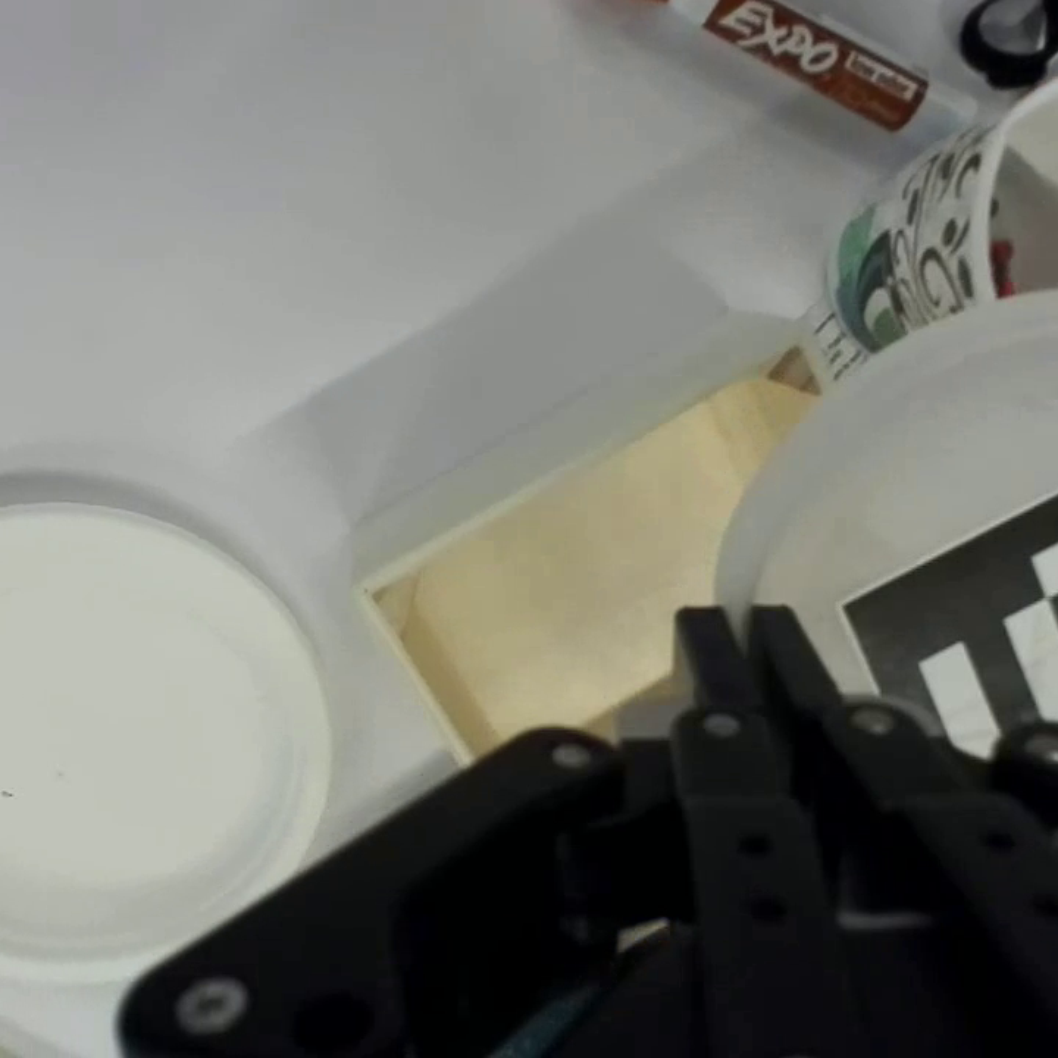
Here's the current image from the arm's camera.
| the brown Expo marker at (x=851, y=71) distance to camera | 299 mm |
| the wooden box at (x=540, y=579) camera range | 339 mm |
